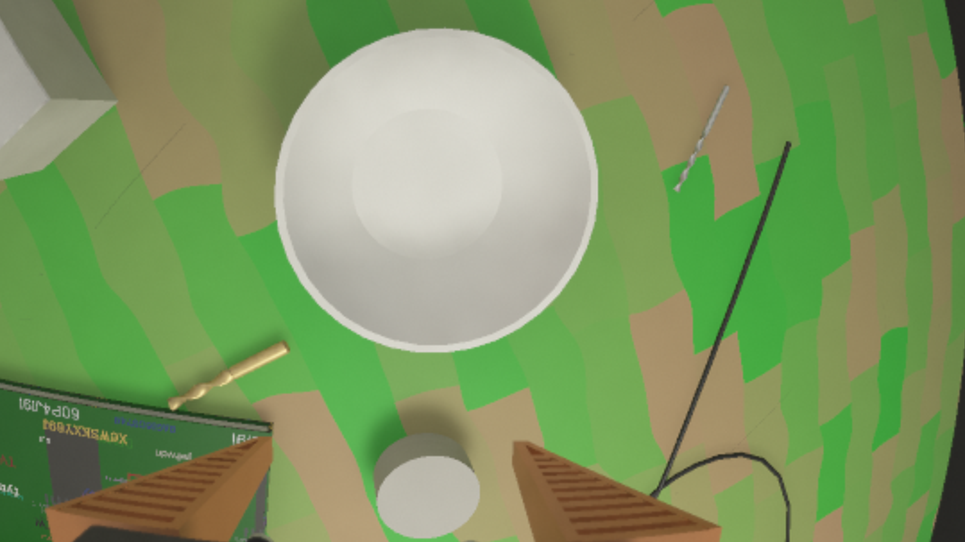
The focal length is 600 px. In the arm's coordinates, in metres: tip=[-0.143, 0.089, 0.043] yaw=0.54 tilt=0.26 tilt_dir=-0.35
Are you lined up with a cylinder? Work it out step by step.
Cylinder: at (425, 485)
Where the gripper would land: (367, 328)
Offset right in the image ≈ 0.023 m
Offset up in the image ≈ -0.071 m
Image right, in the arm's axes = (cos(yaw), sin(yaw)) = (cos(0.54), sin(0.54)) = (0.858, 0.514)
Image up, in the arm's axes = (-sin(yaw), cos(yaw)) = (-0.514, 0.858)
Move = offset right × image right + offset up × image up = 0.023 × (0.858, 0.514) + (-0.071) × (-0.514, 0.858) = (0.056, -0.049) m
Goal = tip + move = (-0.143, 0.089) + (0.056, -0.049) = (-0.087, 0.040) m
Distance to move = √(0.056² + (-0.049)²) = 0.074 m
Lined up (within 0.02 m)? 0.074 ≥ 0.02, so no
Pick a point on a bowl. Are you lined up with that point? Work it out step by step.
Bowl: at (435, 190)
Where the gripper would land: (367, 328)
Offset right in the image ≈ 0.029 m
Offset up in the image ≈ 0.060 m
Image right, in the arm's axes = (cos(yaw), sin(yaw)) = (cos(0.54), sin(0.54)) = (0.858, 0.514)
Image up, in the arm's axes = (-sin(yaw), cos(yaw)) = (-0.514, 0.858)
Move = offset right × image right + offset up × image up = 0.029 × (0.858, 0.514) + 0.060 × (-0.514, 0.858) = (-0.006, 0.066) m
Goal = tip + move = (-0.143, 0.089) + (-0.006, 0.066) = (-0.149, 0.155) m
Distance to move = √((-0.006)² + 0.066²) = 0.066 m
Lined up (within 0.02 m)? 0.066 ≥ 0.02, so no
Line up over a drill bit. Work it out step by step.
Drill bit: at (233, 372)
Where the gripper would land: (367, 328)
Offset right in the image ≈ -0.059 m
Offset up in the image ≈ -0.016 m
Image right, in the arm's axes = (cos(yaw), sin(yaw)) = (cos(0.54), sin(0.54)) = (0.858, 0.514)
Image up, in the arm's axes = (-sin(yaw), cos(yaw)) = (-0.514, 0.858)
Move = offset right × image right + offset up × image up = -0.059 × (0.858, 0.514) + (-0.016) × (-0.514, 0.858) = (-0.042, -0.044) m
Goal = tip + move = (-0.143, 0.089) + (-0.042, -0.044) = (-0.185, 0.045) m
Distance to move = √((-0.042)² + (-0.044)²) = 0.061 m
Lined up to begin with (within 0.02 m)? 0.061 ≥ 0.02, so no
